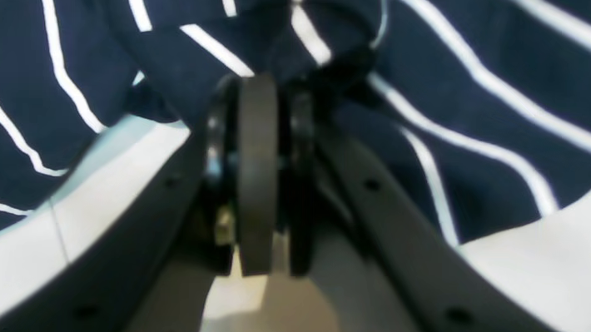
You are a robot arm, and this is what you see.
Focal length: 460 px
### how far away is the surface at (97, 88) from the camera in this shot
A. 30.2 centimetres B. 59.4 centimetres C. 116.7 centimetres D. 15.4 centimetres
D. 15.4 centimetres

### How far is the surface at (267, 88) from me, looking through this camera?
A. 6.1 centimetres B. 10.1 centimetres
B. 10.1 centimetres

### Tell me how far into the scene the surface at (380, 93) sits, measured from the camera.
A. 9.0 centimetres B. 3.7 centimetres C. 5.8 centimetres D. 14.1 centimetres
D. 14.1 centimetres

